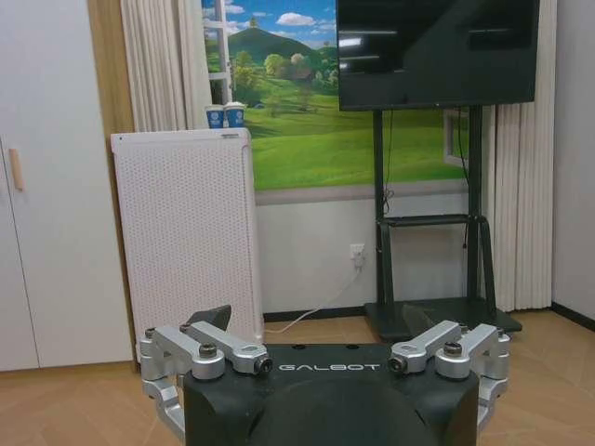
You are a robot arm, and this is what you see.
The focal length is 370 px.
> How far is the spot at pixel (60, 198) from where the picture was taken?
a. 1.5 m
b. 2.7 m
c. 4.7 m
a
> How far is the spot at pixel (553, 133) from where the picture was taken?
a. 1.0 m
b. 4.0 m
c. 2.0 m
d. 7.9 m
c
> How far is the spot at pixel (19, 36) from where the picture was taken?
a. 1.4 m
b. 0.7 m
a
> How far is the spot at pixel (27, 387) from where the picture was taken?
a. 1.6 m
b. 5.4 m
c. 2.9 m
a
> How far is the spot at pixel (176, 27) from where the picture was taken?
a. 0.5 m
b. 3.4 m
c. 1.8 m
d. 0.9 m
c
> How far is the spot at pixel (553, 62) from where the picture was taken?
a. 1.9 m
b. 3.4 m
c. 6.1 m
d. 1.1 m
a
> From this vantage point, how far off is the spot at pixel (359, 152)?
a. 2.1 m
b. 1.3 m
a
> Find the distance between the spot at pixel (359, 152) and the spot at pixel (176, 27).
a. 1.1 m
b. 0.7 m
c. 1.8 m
a
